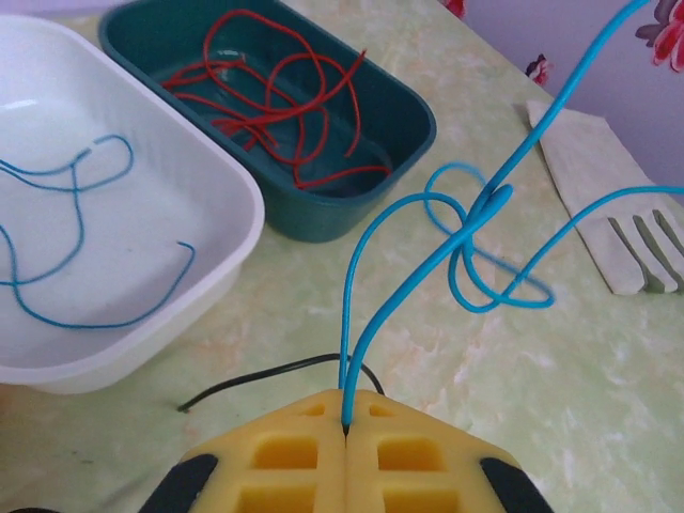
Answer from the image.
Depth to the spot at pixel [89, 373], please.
17.7 cm
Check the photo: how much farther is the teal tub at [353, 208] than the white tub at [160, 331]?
5.9 cm
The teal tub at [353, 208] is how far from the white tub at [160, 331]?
13.2 cm
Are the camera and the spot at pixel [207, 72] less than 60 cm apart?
Yes
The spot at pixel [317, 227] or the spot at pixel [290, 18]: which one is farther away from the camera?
The spot at pixel [290, 18]
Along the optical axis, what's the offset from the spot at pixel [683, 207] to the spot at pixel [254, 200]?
-23.8 cm
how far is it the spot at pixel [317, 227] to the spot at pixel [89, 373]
15.8 cm
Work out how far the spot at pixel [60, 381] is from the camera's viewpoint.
17.3 cm
